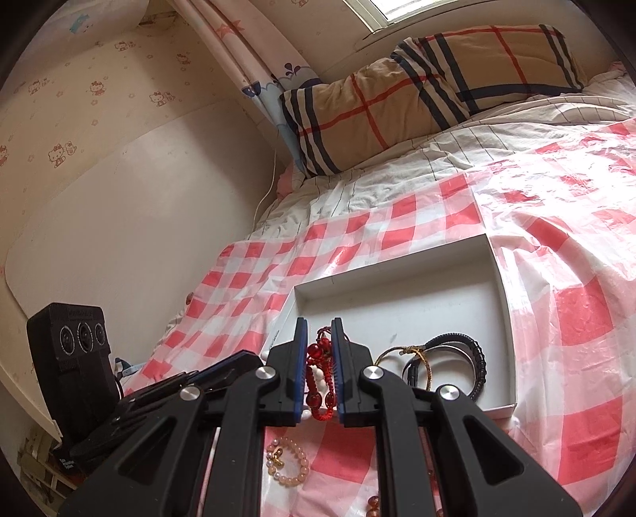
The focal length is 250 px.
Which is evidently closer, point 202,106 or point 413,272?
point 413,272

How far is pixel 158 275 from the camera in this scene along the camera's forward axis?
701 mm

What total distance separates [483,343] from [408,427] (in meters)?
0.177

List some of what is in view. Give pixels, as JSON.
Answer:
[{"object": "red beaded cord bracelet", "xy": [320, 358]}]

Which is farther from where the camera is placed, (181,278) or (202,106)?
(202,106)

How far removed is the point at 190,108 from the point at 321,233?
935 mm

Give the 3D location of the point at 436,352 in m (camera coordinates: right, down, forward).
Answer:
(0.111, 0.082, 0.203)

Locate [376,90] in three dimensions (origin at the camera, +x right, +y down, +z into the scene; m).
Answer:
(0.188, -0.580, 0.638)

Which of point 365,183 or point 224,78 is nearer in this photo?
point 365,183

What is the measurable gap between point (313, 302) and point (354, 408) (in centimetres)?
31.6

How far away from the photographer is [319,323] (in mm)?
341

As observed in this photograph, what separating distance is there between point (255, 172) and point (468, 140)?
3.052 ft

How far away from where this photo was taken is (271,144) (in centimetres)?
117.0

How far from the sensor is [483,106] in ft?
1.662

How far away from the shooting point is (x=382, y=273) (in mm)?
306

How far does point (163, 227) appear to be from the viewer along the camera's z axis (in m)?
0.737

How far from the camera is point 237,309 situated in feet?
1.705

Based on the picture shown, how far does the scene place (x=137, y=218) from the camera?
664 mm
